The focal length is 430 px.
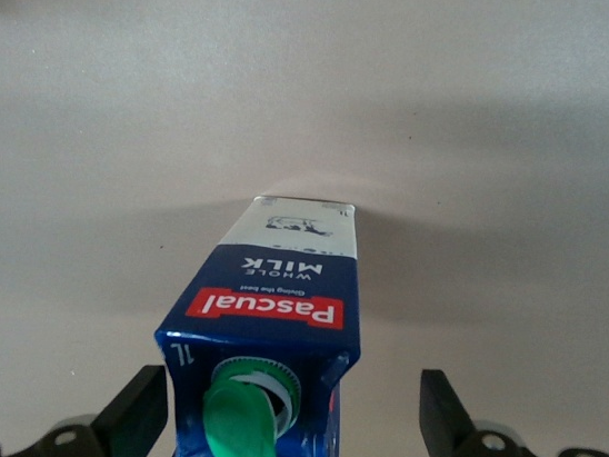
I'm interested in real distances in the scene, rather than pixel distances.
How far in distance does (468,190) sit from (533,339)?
5.53 inches

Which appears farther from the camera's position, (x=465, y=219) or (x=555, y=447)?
(x=555, y=447)

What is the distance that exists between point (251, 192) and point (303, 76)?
9.2 centimetres

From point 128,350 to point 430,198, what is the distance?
0.284 meters

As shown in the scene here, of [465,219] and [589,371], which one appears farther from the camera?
[589,371]

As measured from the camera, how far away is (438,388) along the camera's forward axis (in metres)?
0.132

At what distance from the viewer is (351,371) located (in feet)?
1.200

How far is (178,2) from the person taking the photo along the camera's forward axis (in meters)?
0.289

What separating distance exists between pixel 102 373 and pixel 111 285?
3.51 inches

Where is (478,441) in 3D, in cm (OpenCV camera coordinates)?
(4.3, 5.3, 10.4)

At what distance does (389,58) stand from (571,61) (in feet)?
0.398

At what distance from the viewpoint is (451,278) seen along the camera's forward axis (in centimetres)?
33.3

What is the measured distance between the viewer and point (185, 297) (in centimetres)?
15.5

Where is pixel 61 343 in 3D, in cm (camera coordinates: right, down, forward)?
(-21.1, 10.0, 38.1)

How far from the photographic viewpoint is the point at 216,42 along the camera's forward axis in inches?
11.60

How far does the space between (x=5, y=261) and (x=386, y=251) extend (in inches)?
12.22

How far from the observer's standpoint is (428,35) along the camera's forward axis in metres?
0.281

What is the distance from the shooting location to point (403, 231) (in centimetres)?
32.4

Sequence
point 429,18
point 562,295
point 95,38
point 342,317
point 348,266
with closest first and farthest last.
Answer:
point 342,317 → point 348,266 → point 429,18 → point 95,38 → point 562,295

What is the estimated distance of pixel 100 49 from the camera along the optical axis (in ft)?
0.992

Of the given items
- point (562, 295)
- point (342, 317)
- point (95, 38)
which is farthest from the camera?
point (562, 295)

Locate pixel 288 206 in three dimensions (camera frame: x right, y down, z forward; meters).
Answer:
(-0.011, -0.015, 0.297)

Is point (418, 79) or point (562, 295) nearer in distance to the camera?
point (418, 79)
